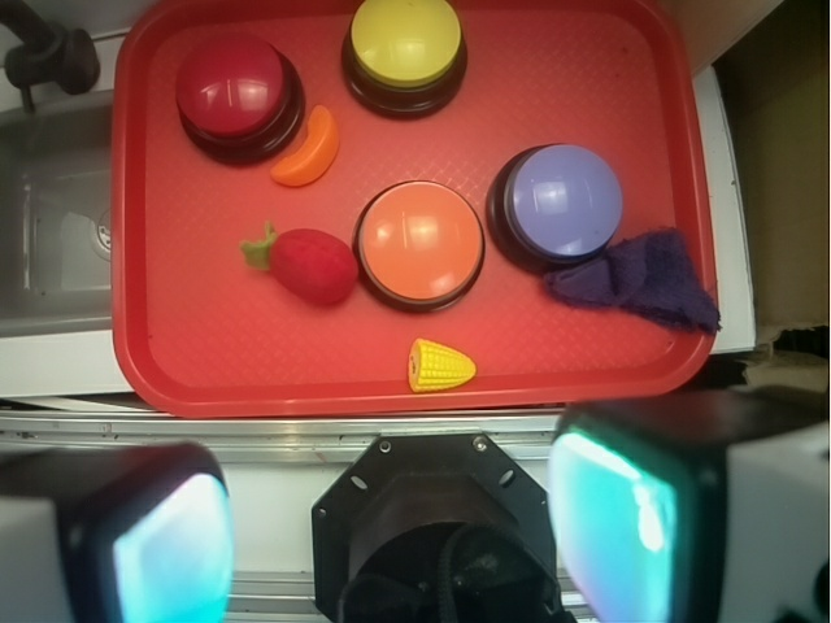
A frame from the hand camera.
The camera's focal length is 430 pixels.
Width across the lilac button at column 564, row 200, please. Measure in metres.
Approximately 0.072 meters.
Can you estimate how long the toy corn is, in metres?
Approximately 0.043 meters.
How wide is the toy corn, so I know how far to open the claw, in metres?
Approximately 0.029 meters.
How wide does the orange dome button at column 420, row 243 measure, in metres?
Approximately 0.077 meters.
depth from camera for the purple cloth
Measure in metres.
Approximately 0.265 meters.
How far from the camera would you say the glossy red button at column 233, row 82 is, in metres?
Approximately 0.256 meters.
